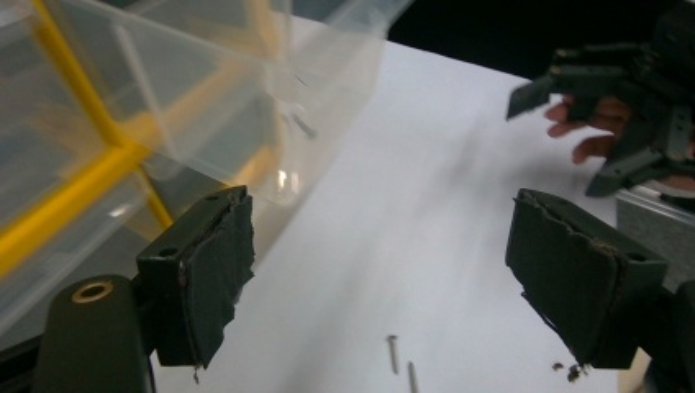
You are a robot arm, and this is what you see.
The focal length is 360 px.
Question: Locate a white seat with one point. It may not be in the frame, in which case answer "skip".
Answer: skip

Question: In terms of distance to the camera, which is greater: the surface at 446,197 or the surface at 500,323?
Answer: the surface at 446,197

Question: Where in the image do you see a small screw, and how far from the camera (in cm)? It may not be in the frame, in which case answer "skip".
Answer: 302,125, 14.2 cm

